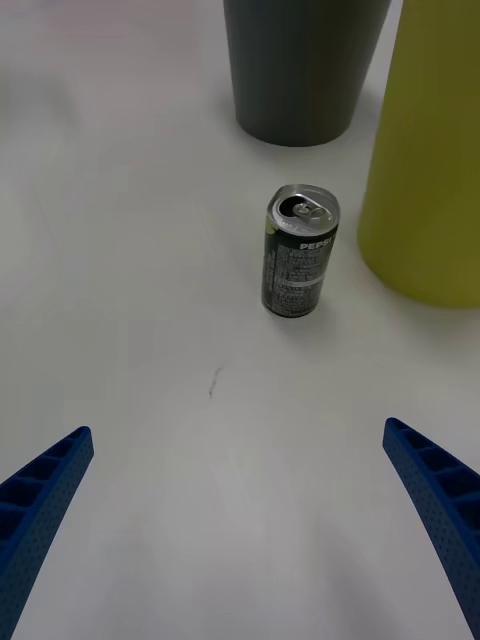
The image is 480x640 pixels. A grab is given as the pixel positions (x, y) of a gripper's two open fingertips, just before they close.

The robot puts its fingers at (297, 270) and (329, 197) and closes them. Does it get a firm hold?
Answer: No

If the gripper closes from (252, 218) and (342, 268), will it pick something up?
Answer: Yes

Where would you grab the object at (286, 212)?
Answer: [[264, 203], [335, 277]]

